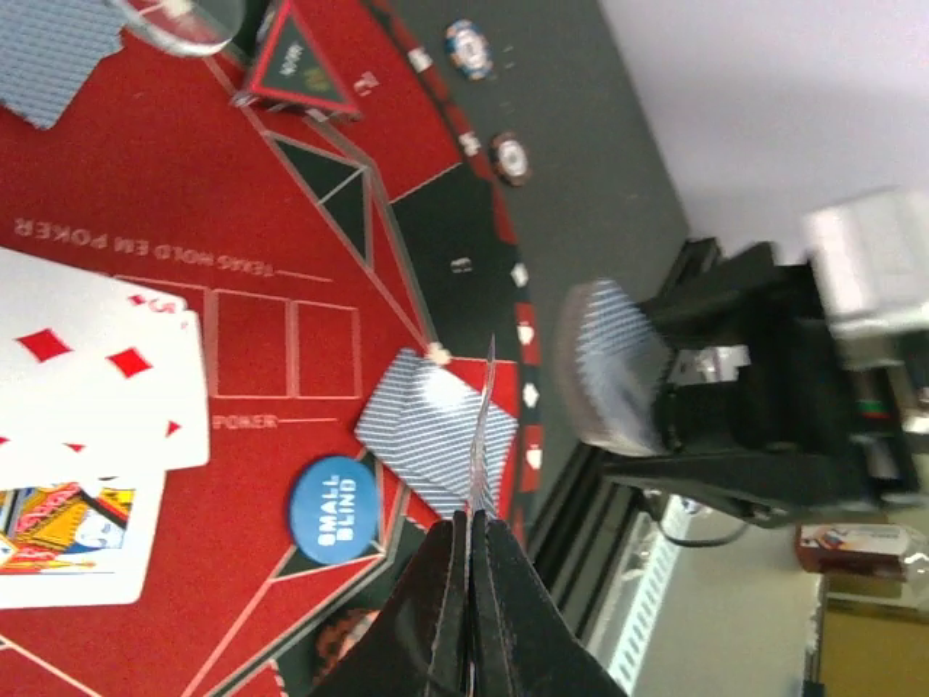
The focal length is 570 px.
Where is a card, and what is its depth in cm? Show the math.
Pixel: (76, 540)
Opposite edges: (79, 482), (84, 604)
Size in the image = √((84 − 79)² + (604 − 482)²) = 122 px
Physical size ≈ 4.0 cm
Distance from the camera = focal length × physical size ÷ size in the image = 570 × 4.0 ÷ 122 = 18.7 cm
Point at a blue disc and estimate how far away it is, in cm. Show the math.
Pixel: (337, 497)
Opposite edges: (334, 456), (334, 564)
Size in the image = 564 − 456 = 108 px
Physical size ≈ 4.8 cm
Distance from the camera = focal length × physical size ÷ size in the image = 570 × 4.8 ÷ 108 = 25.3 cm
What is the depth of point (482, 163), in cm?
38.8
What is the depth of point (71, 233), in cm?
20.2
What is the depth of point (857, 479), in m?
0.18
